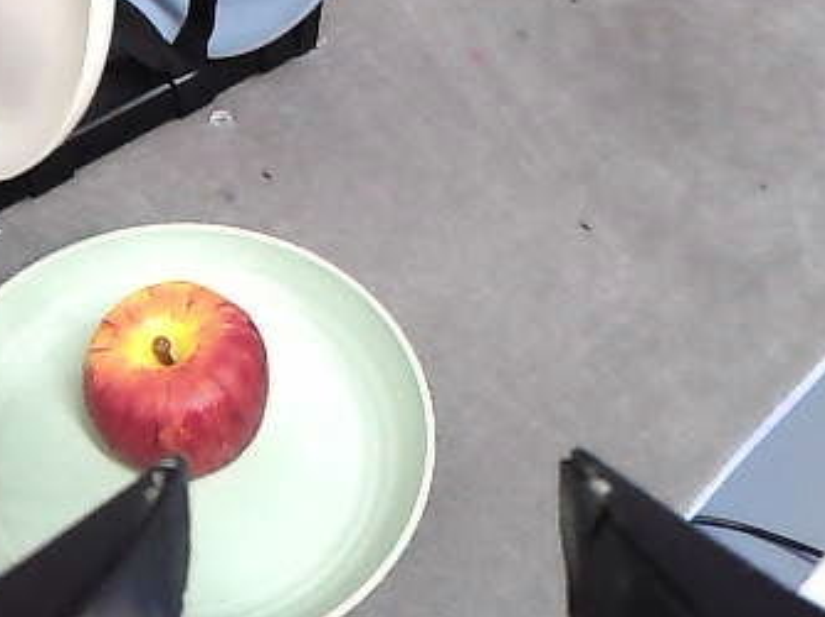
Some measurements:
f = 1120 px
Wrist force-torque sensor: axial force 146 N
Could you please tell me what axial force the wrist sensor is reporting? The wrist sensor is reporting an axial force of 146 N.
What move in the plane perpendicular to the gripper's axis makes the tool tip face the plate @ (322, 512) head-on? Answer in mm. left: 22 mm, down: 179 mm
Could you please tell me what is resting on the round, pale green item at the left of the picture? A red and yellow apple
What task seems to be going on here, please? The gripper seems to be either picking up a piece of fruit from a plate or having just placed it there.
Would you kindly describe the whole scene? A red and yellow apple sits on a pale green plate on a grey surface, with two dark gripper fingers reaching in from the bottom. At the top left, a cream-coloured item and a blue one are by a black rack-like frame. Part of a blue-grey object with a pale edge and a thin black cable shows at the lower right.
